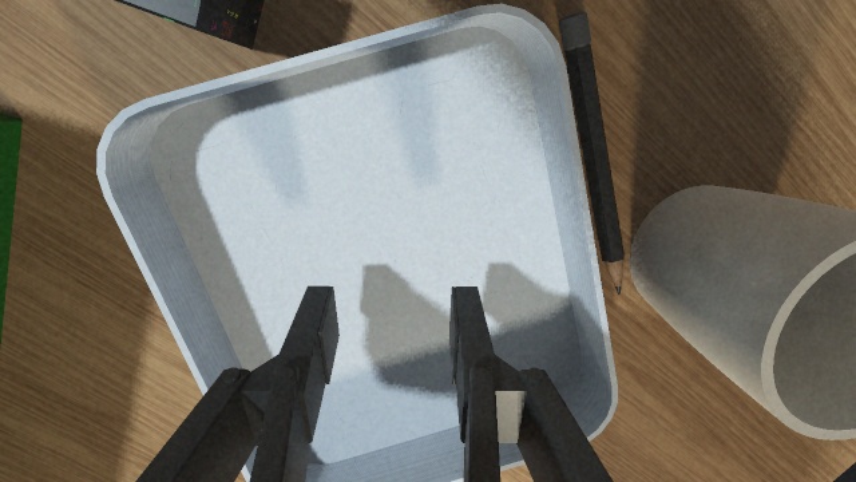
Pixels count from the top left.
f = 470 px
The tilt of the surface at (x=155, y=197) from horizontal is 89 deg.
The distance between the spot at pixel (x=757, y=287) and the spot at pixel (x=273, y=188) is 0.17 m.
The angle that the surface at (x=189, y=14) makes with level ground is 0 deg.
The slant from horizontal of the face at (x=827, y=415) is 90 deg.
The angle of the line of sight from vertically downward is 18 deg.
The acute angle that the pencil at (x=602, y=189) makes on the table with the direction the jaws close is 73 deg.
